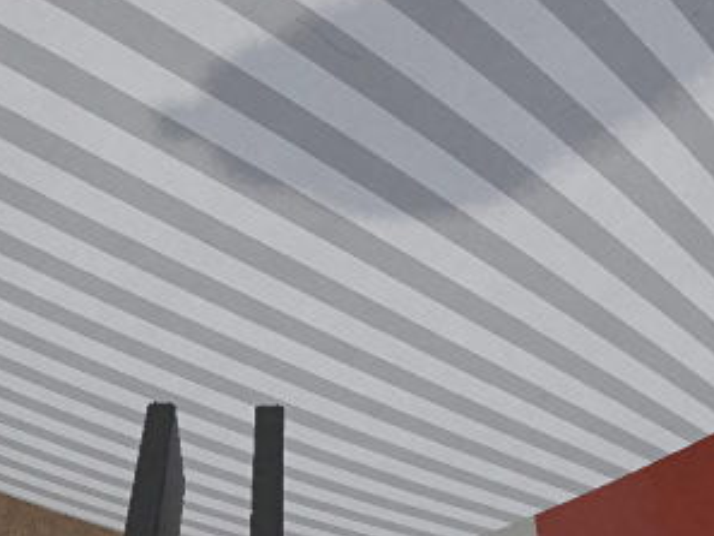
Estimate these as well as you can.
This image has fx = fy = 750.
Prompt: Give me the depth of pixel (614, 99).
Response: Roughly 20.5 centimeters

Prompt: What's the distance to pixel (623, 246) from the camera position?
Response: Roughly 25.5 centimeters

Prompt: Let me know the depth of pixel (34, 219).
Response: Roughly 23.3 centimeters

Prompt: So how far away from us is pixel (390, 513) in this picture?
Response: Roughly 43.3 centimeters

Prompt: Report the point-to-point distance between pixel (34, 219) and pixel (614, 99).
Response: Roughly 18.6 centimeters

